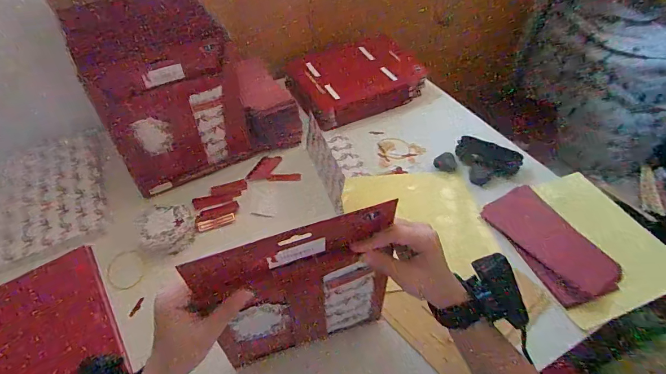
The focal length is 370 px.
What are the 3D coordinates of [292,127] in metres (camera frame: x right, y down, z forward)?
(-0.081, -0.119, 0.728)

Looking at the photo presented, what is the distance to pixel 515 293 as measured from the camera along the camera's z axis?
380 millimetres

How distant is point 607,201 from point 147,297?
0.742m

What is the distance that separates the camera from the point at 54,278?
1.659 ft

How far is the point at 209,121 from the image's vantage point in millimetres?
640

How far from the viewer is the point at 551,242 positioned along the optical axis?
552 mm

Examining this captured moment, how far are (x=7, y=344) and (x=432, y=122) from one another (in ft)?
2.477

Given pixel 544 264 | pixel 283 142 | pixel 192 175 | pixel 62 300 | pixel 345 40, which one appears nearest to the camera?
pixel 62 300

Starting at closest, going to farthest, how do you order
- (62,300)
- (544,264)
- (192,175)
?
(62,300), (544,264), (192,175)

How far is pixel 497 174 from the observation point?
67.9 centimetres

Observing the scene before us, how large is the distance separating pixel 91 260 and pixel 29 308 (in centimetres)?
9.6

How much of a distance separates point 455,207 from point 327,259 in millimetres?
360

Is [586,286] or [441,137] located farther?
[441,137]

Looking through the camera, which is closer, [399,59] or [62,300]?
[62,300]

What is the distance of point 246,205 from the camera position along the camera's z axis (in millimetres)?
623

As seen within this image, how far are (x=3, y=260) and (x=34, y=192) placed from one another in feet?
0.435

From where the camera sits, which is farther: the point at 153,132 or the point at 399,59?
the point at 399,59

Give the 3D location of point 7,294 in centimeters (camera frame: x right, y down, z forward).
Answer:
(-41.7, 13.7, 46.2)

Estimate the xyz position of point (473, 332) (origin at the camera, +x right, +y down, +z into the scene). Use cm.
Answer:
(15.1, 15.6, 40.7)

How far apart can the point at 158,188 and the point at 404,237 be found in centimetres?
45.2

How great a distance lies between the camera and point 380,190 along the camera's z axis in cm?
65.0

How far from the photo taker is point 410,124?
0.786 meters

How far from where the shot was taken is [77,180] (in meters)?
0.635
